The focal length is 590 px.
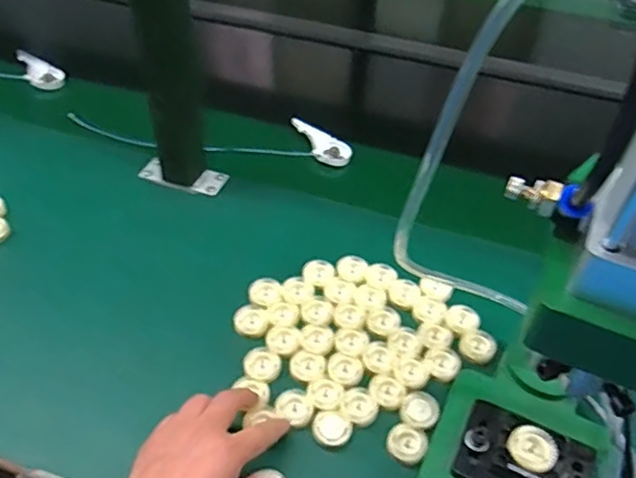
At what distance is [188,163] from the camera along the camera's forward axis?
28.14 inches

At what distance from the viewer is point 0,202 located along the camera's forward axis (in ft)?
2.159

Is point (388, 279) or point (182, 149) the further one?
point (182, 149)

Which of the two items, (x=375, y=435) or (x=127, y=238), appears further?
(x=127, y=238)

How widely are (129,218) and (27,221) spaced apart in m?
0.108

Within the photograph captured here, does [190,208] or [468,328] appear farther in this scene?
[190,208]

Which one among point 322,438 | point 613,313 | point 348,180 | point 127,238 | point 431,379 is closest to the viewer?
point 613,313

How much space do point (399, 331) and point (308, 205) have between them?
242 mm

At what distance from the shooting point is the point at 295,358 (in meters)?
0.538

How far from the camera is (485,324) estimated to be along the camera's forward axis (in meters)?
0.574

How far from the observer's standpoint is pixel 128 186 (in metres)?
0.707

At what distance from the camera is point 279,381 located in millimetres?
524

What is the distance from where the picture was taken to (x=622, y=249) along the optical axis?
0.253 m

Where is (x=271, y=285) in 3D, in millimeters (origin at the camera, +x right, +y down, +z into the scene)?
(-47, 47, 597)

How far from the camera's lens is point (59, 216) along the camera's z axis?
0.662 meters

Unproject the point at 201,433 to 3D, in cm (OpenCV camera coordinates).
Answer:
(-8.1, 13.6, 41.6)

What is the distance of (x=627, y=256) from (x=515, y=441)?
228 millimetres

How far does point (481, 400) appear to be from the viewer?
1.546 feet

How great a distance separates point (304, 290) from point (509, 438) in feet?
0.792

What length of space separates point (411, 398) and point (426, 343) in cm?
6.2

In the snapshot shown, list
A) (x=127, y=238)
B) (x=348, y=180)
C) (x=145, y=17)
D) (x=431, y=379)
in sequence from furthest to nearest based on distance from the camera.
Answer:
(x=348, y=180) → (x=127, y=238) → (x=145, y=17) → (x=431, y=379)

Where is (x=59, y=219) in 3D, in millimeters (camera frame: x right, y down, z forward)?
(-288, -22, 661)

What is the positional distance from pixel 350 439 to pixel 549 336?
26.4 cm
